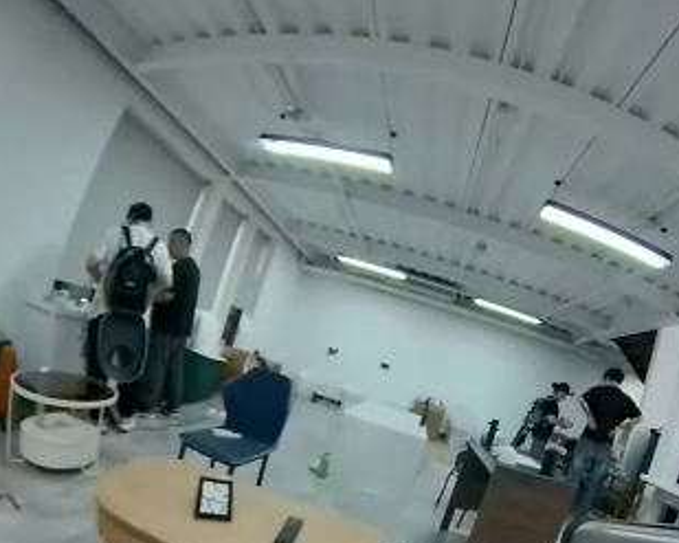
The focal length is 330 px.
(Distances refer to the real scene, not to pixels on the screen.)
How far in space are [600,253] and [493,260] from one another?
5.041ft

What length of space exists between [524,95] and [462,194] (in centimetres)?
163.4

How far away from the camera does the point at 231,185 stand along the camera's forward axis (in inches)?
176.41

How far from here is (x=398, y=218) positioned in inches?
171.32

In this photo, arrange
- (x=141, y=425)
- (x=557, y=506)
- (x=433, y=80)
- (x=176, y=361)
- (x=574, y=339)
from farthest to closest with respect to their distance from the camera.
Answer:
(x=574, y=339)
(x=176, y=361)
(x=141, y=425)
(x=433, y=80)
(x=557, y=506)

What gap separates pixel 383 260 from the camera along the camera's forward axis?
5.032 m

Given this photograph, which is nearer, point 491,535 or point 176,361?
point 491,535

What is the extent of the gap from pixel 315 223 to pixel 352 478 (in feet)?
13.106

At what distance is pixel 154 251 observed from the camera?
230.9 centimetres

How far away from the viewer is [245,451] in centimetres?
149.4

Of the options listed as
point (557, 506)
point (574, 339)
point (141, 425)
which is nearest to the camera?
point (557, 506)

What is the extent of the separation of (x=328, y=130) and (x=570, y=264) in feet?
9.126

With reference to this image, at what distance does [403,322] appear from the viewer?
4846mm

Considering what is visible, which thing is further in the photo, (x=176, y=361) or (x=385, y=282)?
(x=385, y=282)

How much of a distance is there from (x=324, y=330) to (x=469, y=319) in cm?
220.8

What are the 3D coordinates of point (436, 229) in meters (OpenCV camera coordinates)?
(1.204, -0.567, 4.226)

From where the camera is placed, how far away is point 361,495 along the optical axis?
2166 mm

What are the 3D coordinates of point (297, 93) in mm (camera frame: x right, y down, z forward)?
(-371, -1472, 2811)

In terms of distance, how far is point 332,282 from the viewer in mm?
5275

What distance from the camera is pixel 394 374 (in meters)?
4.629

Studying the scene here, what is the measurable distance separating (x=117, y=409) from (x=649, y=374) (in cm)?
576.0

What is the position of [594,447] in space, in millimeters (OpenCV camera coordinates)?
(2621, 1672, 2404)

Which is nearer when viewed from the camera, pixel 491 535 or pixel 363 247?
pixel 491 535
